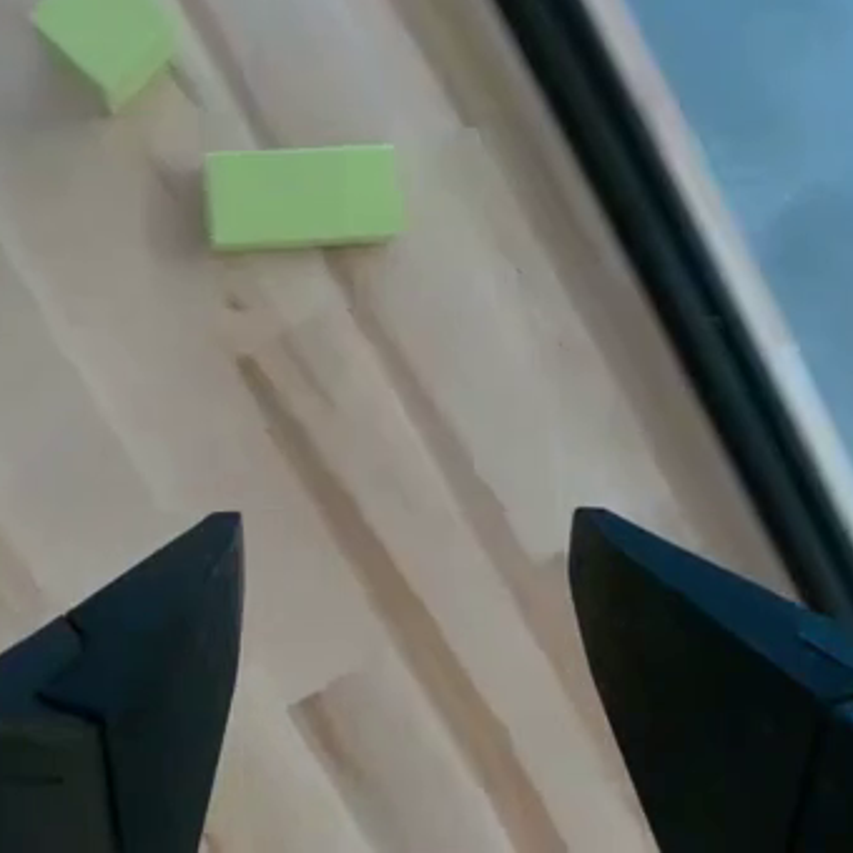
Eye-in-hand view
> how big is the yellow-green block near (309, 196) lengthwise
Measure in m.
~0.061 m
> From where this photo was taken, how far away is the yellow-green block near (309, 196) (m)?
~0.259 m
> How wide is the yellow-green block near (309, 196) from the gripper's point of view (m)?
~0.030 m
